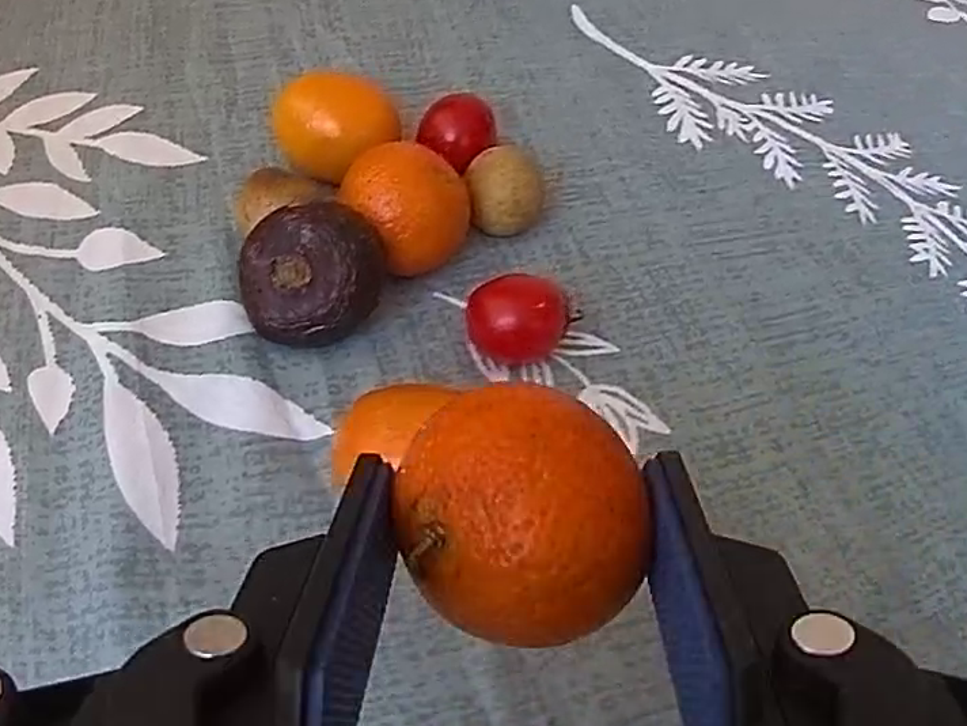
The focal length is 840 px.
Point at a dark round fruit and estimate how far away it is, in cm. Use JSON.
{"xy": [311, 264], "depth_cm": 22.0}
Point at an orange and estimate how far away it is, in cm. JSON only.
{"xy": [515, 496], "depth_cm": 10.1}
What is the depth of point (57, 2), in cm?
33.7
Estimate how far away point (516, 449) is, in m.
0.10
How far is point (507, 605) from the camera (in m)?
0.10
